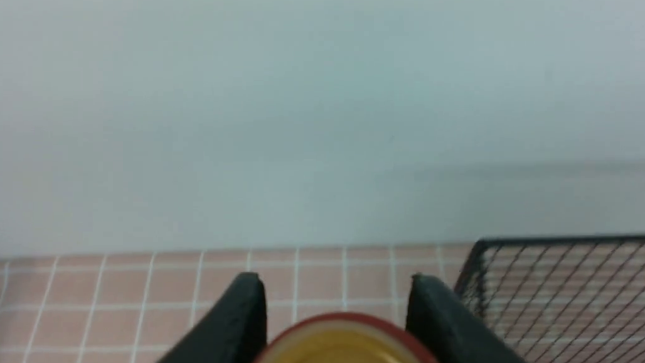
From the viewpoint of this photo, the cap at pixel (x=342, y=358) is 80mm away.
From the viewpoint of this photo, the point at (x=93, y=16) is 335mm away.
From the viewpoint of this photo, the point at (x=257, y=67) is 375mm away.
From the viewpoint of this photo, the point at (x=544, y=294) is 572mm away.
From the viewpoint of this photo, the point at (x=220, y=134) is 429mm away.
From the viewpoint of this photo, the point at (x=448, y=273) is 587mm away.
